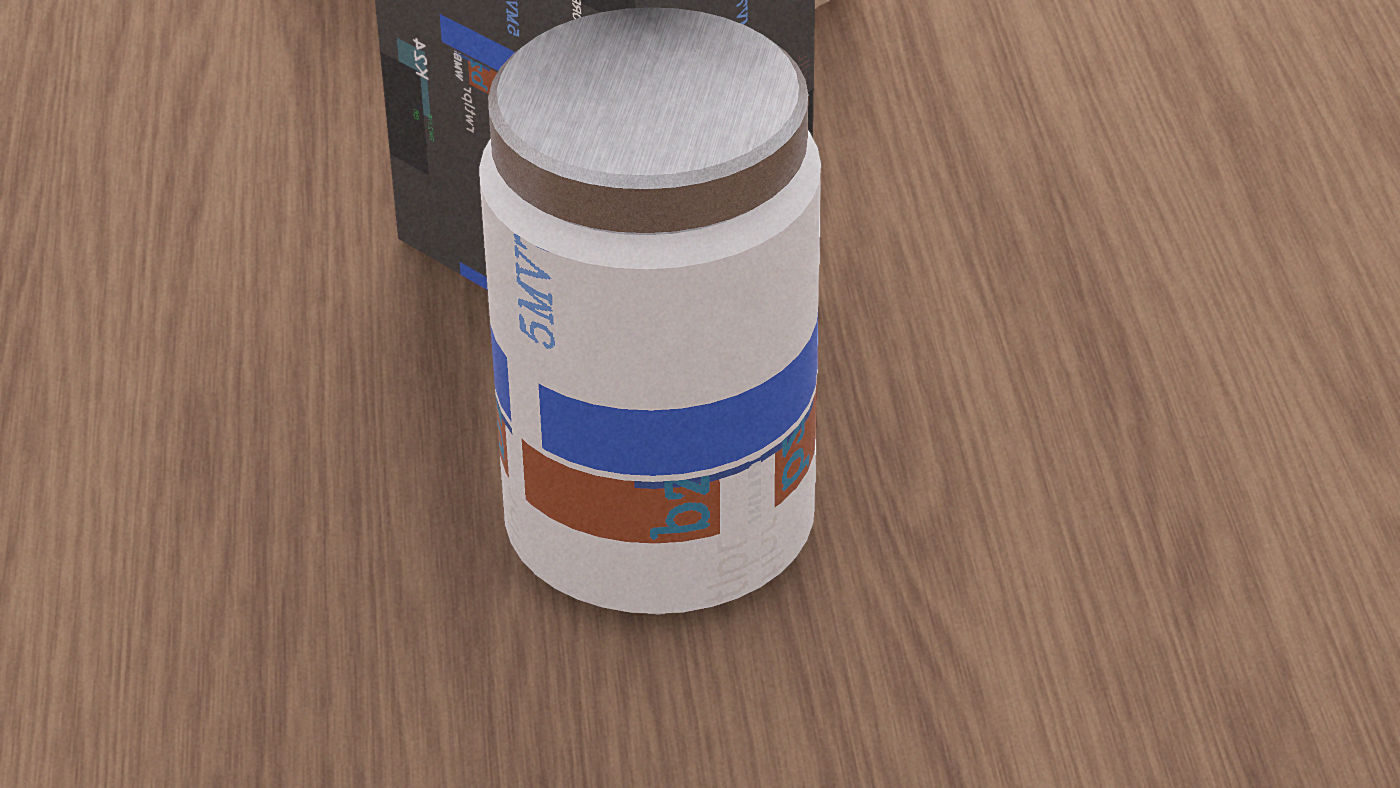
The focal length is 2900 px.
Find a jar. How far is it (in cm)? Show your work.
Position in the image: (653, 307)
Edges: (489, 310), (817, 310)
Size in the image = 817 - 489 = 328 px
True size ≈ 7.1 cm
Distance = focal length × true size / size in the image = 2900 × 7.1 / 328 = 62.8 cm
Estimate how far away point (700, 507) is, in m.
0.64
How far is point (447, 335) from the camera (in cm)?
74.4
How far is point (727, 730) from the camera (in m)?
0.64
